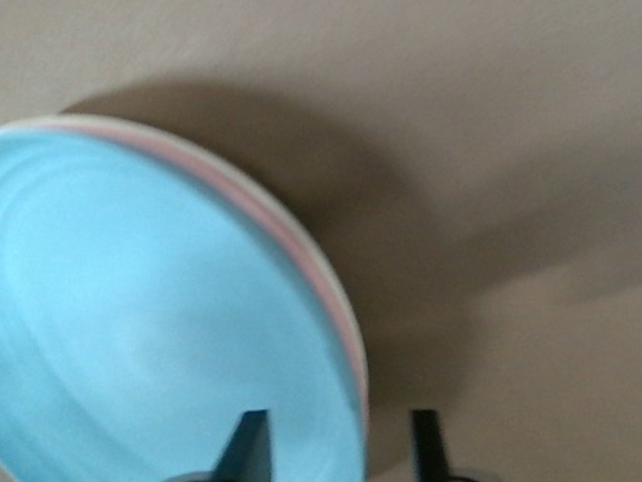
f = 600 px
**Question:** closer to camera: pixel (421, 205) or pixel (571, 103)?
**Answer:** Pixel (571, 103).

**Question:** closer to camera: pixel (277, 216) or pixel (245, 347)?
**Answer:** Pixel (277, 216).

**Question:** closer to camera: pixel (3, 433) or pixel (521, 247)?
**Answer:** Pixel (521, 247).

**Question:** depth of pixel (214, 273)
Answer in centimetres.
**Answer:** 21.7cm.

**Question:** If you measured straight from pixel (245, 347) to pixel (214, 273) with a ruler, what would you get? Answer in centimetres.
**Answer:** 3.1cm.

